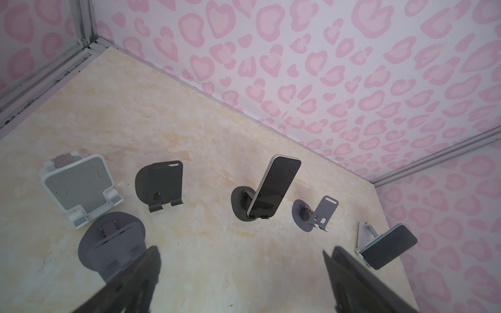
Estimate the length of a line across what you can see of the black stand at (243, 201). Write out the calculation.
Physical size ≈ 7.9 cm
Edge pixels: (243, 186), (243, 220)
Size in the image = 220 − 186 = 34 px
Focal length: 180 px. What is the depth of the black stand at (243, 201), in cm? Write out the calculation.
Distance = focal length × physical size / size in the image = 180 × 7.9 / 34 = 41.8 cm
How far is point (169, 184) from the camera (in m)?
0.319
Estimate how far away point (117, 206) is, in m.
0.309
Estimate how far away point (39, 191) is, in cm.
27.0
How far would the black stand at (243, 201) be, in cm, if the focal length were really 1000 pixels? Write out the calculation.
Distance = focal length × physical size / size in the image = 1000 × 7.9 / 34 = 232.4 cm
